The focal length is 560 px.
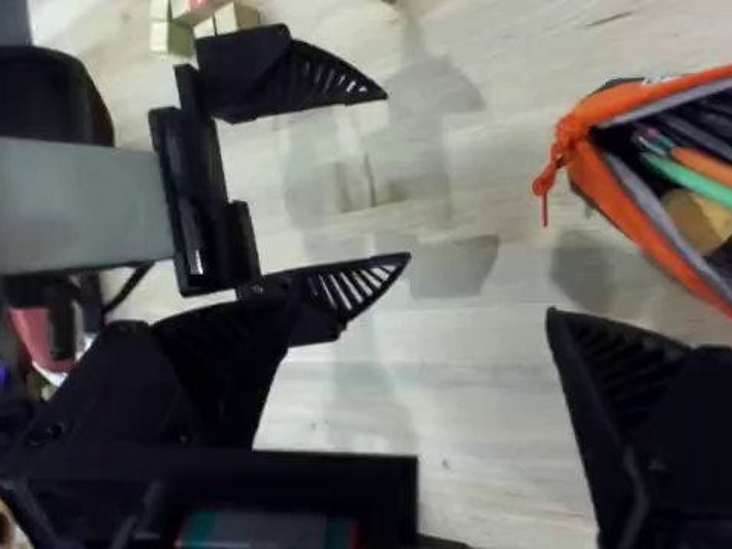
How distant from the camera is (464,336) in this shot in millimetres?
443

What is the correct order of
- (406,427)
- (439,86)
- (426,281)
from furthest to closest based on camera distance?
(406,427) → (426,281) → (439,86)

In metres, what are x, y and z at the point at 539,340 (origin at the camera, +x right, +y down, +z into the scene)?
(0.128, 0.049, 0.404)

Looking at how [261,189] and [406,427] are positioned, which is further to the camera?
[261,189]

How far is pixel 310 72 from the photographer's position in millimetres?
314

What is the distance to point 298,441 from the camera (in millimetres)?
583

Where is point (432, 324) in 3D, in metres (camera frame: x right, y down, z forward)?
(0.055, 0.041, 0.461)

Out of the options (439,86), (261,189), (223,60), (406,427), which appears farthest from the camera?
(261,189)

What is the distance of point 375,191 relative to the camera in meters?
0.478

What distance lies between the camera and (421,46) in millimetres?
432

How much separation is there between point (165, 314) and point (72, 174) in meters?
0.461

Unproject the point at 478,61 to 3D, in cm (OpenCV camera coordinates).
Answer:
(8.3, -15.7, 40.5)

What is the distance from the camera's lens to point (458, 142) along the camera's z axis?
42.4cm

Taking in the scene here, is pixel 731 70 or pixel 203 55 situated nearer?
pixel 731 70

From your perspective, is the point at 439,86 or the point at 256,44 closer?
the point at 256,44

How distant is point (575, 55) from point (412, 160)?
147 millimetres

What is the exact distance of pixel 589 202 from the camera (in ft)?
1.197

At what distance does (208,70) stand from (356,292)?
14.7 cm

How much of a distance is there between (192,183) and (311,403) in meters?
0.316

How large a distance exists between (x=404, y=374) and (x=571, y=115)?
27.0 centimetres

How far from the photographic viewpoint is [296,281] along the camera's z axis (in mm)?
324

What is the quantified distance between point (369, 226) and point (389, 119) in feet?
0.302

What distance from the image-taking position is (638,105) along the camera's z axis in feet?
0.841
